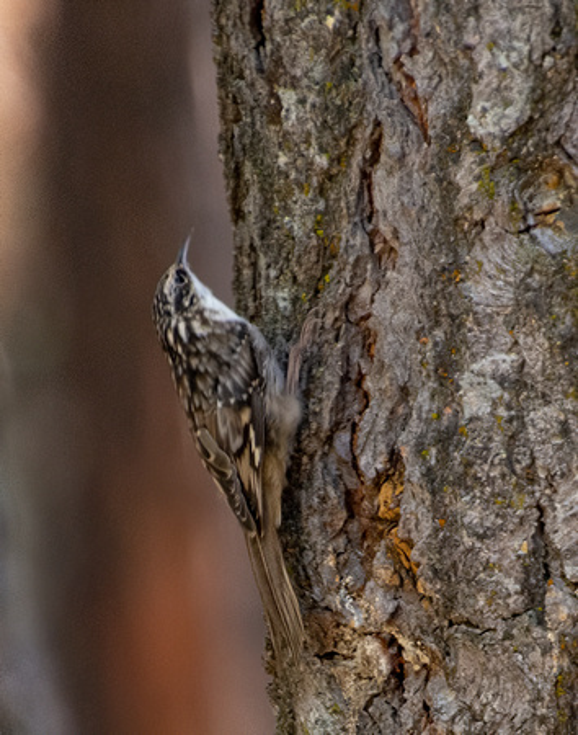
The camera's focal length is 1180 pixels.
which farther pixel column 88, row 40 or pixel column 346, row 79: pixel column 88, row 40
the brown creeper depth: 35.2 centimeters
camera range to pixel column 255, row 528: 32.2 centimeters
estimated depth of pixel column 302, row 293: 31.9 centimeters
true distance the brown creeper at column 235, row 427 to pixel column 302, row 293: 5.4 centimeters
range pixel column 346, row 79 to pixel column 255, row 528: 12.1 centimeters
